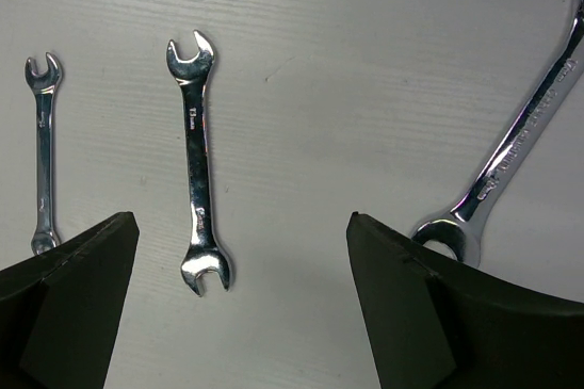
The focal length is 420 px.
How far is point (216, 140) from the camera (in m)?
0.247
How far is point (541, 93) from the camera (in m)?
0.208
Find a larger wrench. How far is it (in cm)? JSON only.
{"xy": [520, 144], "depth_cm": 21.2}
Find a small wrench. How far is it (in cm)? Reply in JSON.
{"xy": [43, 149], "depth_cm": 27.1}
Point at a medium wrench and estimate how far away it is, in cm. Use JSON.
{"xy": [197, 160], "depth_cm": 25.0}
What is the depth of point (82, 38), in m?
0.257
